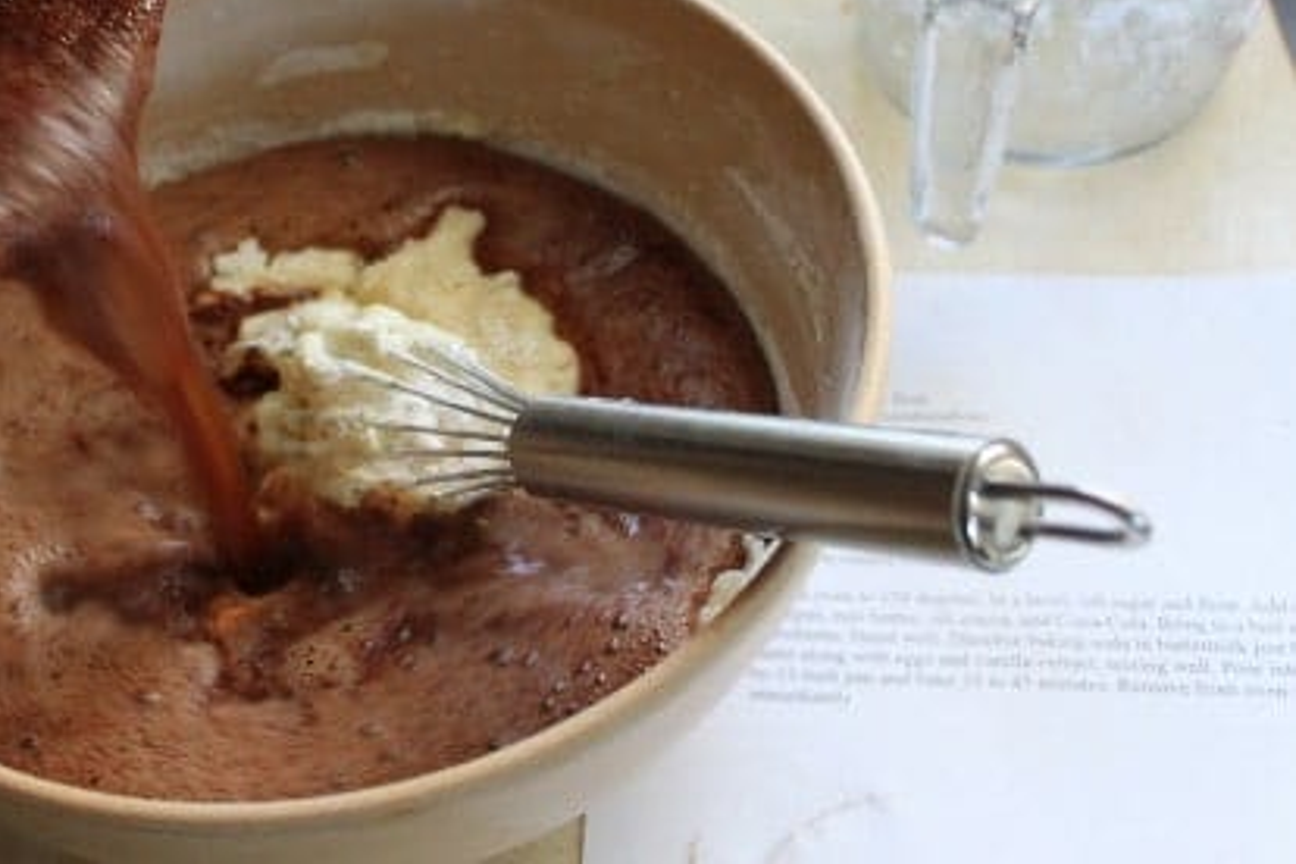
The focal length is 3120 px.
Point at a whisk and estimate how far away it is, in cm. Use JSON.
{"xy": [749, 468], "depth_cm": 67.3}
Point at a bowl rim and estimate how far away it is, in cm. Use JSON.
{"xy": [480, 765], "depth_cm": 67.8}
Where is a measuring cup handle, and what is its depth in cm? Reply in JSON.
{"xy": [975, 57], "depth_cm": 87.3}
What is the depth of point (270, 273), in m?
0.890
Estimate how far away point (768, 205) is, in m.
0.829
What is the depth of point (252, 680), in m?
0.773
